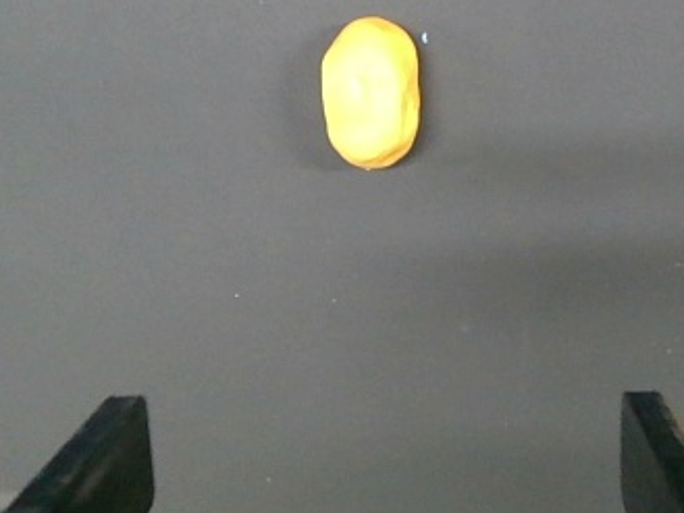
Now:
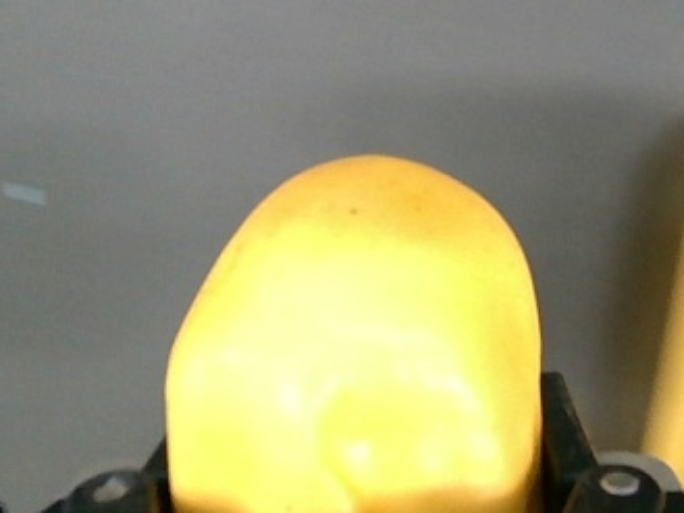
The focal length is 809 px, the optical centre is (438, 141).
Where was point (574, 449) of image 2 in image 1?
on the gripper
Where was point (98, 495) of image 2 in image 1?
on the gripper
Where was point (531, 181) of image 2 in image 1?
out of view
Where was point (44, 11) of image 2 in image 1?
out of view
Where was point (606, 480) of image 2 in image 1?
on the gripper
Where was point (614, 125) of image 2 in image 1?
out of view
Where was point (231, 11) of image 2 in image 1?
out of view
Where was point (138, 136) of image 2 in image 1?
out of view
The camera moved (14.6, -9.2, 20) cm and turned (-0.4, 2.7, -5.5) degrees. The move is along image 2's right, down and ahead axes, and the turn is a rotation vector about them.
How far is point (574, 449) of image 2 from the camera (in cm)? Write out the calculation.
In image 1: it moves with the camera, so can't triangulate
Depth by eye ≈ 12.8 cm
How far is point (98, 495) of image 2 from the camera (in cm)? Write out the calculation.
In image 1: it moves with the camera, so can't triangulate
Depth by eye ≈ 11.3 cm
